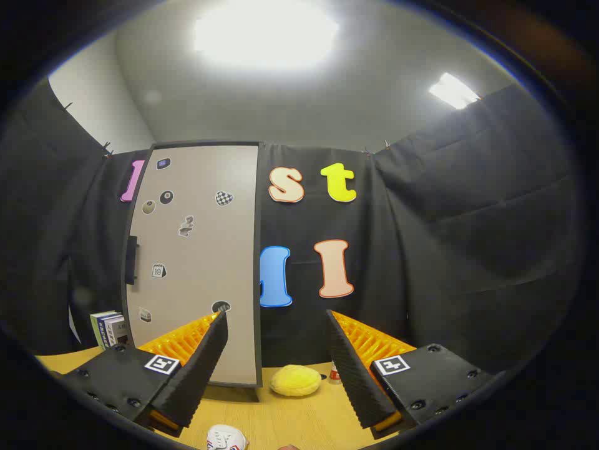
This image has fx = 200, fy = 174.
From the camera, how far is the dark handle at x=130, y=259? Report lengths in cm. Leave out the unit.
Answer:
43.0
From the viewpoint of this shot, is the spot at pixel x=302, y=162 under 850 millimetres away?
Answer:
no
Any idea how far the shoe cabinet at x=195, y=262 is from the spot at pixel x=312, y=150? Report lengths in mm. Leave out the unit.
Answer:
1126
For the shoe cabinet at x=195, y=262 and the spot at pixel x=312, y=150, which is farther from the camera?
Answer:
spot at pixel x=312, y=150
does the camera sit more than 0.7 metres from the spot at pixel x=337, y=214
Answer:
yes
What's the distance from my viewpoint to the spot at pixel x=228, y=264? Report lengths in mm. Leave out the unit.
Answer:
518
